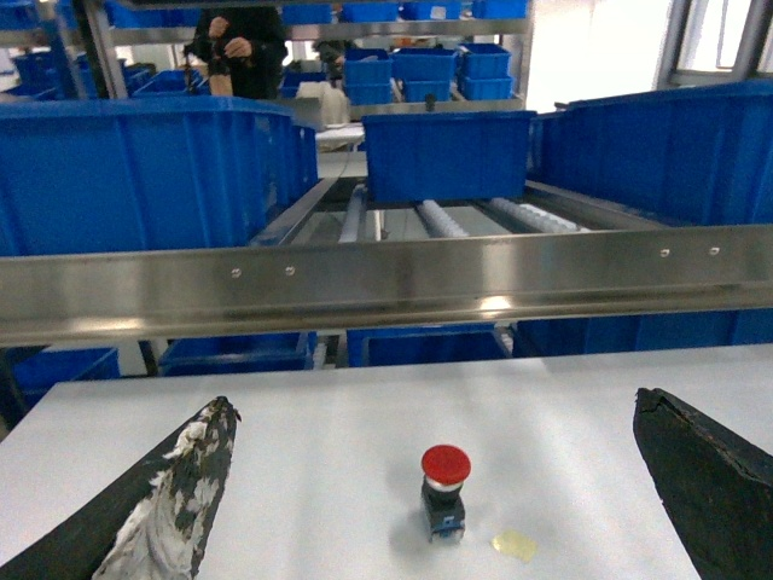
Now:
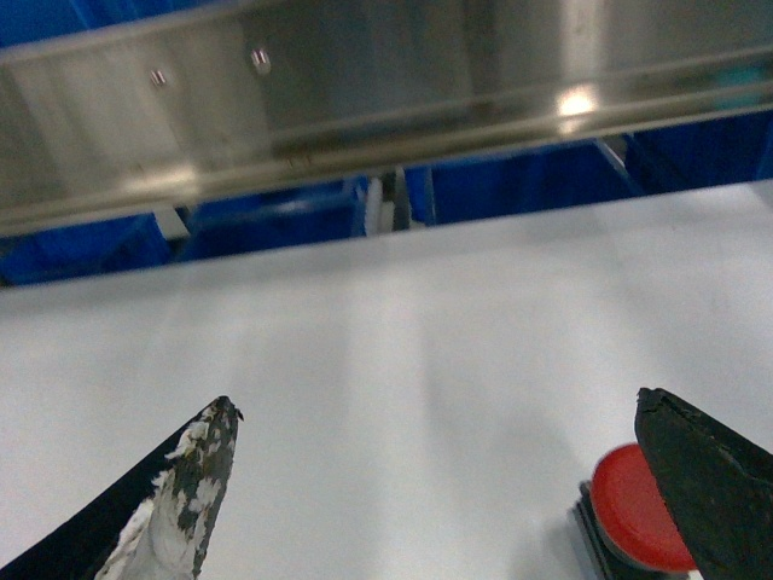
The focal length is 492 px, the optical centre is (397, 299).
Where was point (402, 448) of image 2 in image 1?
[338, 476]
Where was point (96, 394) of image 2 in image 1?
[144, 446]
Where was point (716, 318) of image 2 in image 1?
[511, 421]
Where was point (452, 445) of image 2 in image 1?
[366, 475]
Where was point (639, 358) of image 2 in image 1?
[469, 438]
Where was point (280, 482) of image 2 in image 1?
[267, 491]
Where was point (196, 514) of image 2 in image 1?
on the gripper
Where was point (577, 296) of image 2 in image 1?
[442, 407]
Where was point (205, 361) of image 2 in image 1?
hidden
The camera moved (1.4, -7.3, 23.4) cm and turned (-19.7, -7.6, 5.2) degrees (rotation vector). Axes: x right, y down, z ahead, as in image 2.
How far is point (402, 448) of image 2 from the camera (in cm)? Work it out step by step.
Match in image 1: (338, 476)
Lens distortion: small
Corrected for the turn = (338, 476) rotated by (19.7, 7.6, -5.2) degrees = (413, 301)
Shift in y = 301 - 448 = -147 px
Pixels from centre = 301 - 299 = 2 px
Depth = (focal length × move down - pixels from centre × move ahead) / shift = (492 × (-7.3) - 2 × 23.4) / (-147) = (-3591.6 - 46.8) / (-147) = -3638.4 / (-147) = 24.8 cm
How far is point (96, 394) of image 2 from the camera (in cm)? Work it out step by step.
Match in image 1: (144, 446)
Lens distortion: small
Corrected for the turn = (144, 446) rotated by (19.7, 7.6, -5.2) degrees = (237, 287)
Shift in x = 237 - 96 = 141 px
Pixels from centre = 237 - 397 = -160 px
Depth = (focal length × move right - pixels from centre × move ahead) / shift = (492 × 1.4 - (-160) × 23.4) / 141 = (688.8 - (-3744)) / 141 = 4432.8 / 141 = 31.4 cm
